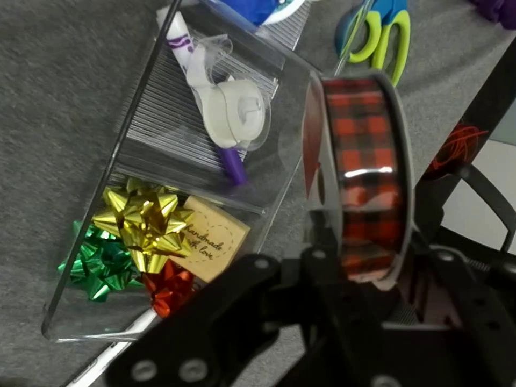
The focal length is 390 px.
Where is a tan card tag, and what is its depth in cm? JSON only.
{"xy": [215, 237], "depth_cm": 29.0}
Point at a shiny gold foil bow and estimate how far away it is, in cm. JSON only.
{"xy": [145, 226], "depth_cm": 25.5}
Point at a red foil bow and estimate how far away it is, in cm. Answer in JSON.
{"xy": [172, 292], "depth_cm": 27.6}
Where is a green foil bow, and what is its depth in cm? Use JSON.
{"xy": [100, 263], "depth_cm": 26.0}
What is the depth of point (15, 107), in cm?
23.1
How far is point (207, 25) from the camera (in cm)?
26.0
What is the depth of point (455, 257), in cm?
12.8
